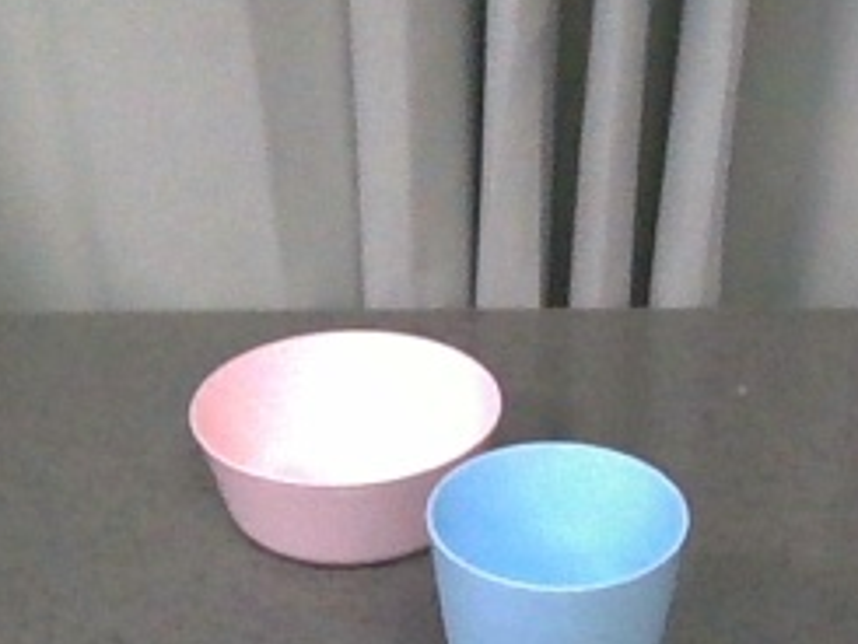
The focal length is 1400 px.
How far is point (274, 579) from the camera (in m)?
0.53
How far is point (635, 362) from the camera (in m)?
0.69
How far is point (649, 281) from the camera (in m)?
0.74
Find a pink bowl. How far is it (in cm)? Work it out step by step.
Pixel: (330, 432)
Opposite edges: (201, 446), (481, 446)
Span in pixels = 481 − 201 = 280 px
True span ≈ 11.1 cm
Depth = focal length × true span ÷ span in pixels = 1400 × 11.1 ÷ 280 = 55.5 cm
